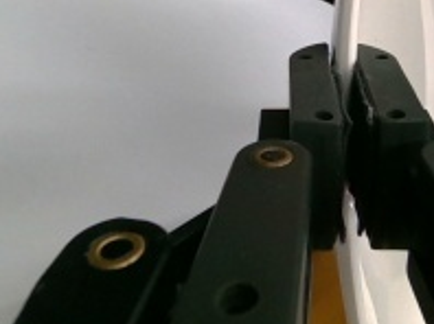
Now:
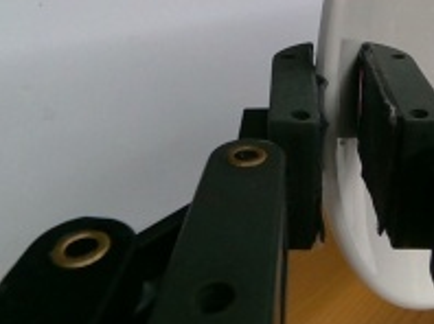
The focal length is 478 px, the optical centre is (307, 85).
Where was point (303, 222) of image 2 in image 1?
on the gripper
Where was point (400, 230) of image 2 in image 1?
on the gripper
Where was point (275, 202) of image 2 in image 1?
on the gripper
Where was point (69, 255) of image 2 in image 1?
on the gripper
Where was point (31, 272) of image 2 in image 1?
on the gripper
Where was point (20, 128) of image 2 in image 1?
out of view
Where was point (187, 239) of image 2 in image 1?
on the gripper
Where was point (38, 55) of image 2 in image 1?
out of view
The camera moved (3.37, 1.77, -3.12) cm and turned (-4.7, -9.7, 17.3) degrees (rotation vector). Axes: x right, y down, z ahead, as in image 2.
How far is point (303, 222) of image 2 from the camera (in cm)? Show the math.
Same point in image 1: it moves with the camera, so can't triangulate
Depth ≈ 8.4 cm
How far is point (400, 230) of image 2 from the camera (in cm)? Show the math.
Same point in image 1: it moves with the camera, so can't triangulate
Depth ≈ 8.2 cm
